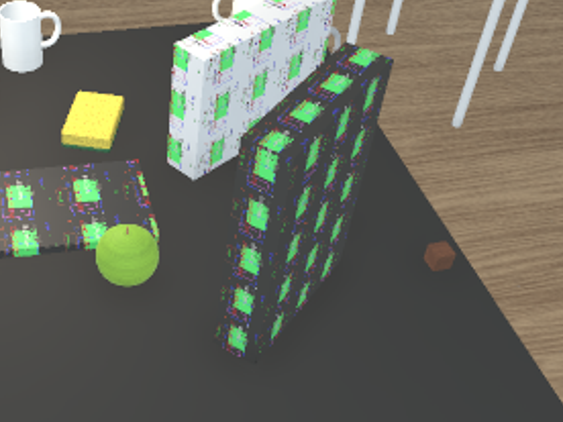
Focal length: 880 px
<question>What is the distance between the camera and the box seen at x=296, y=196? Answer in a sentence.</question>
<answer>The estimated depth of the box seen at x=296, y=196 from the camera is 2.9 feet.</answer>
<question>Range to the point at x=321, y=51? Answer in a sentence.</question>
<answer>By my estimate, the point at x=321, y=51 is 4.4 feet from the camera.</answer>
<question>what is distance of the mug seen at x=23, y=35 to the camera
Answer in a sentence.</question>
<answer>The camera's distance to the mug seen at x=23, y=35 comes out to 4.5 feet.</answer>
